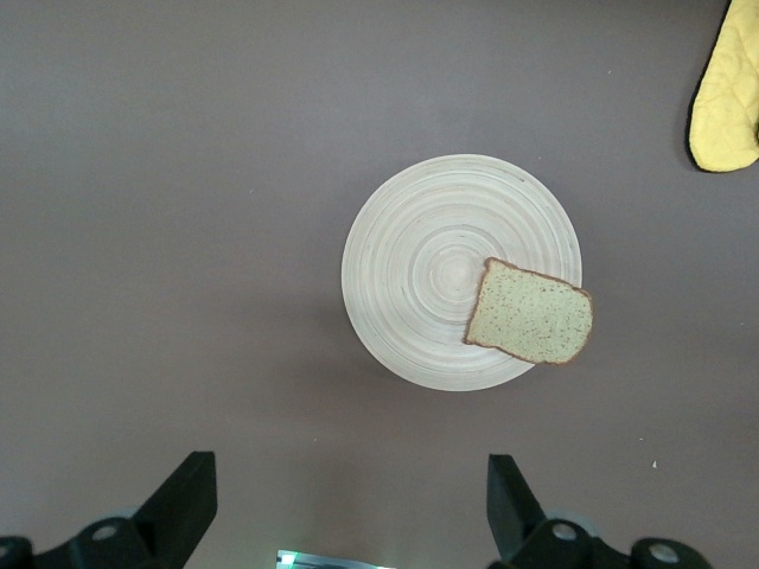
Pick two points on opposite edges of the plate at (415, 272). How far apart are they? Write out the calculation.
Physical span ~ 30.0 cm
Opposite edges: (395, 374), (518, 167)
Span in pixels = sqrt((518 - 395)**2 + (374 - 167)**2) = 241 px
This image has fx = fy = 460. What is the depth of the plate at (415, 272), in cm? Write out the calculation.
Depth = focal length * physical span / span in pixels = 460 * 30.0 / 241 = 57.3 cm
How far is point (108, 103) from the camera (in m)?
0.59
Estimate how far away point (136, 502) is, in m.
0.69
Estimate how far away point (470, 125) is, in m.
0.57
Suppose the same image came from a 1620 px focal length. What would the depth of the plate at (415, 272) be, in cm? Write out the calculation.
Depth = focal length * physical span / span in pixels = 1620 * 30.0 / 241 = 201.7 cm
